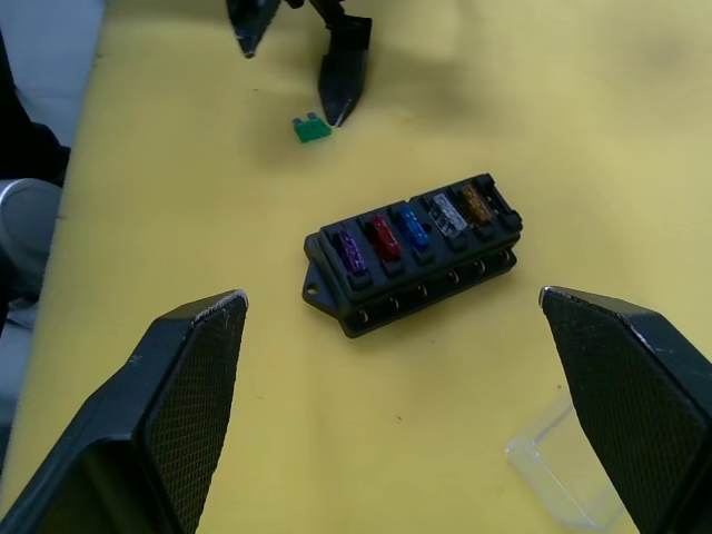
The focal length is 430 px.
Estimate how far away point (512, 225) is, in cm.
18.9
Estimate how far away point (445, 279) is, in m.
0.19
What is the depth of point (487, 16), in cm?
31.2
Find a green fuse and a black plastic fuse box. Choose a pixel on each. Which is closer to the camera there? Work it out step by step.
Green fuse: at (309, 130), depth ≈ 23.5 cm
Black plastic fuse box: at (386, 261), depth ≈ 17.4 cm
Depths: 17.4 < 23.5
Closer to the camera: black plastic fuse box
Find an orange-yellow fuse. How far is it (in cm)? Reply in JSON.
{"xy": [478, 208], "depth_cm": 19.0}
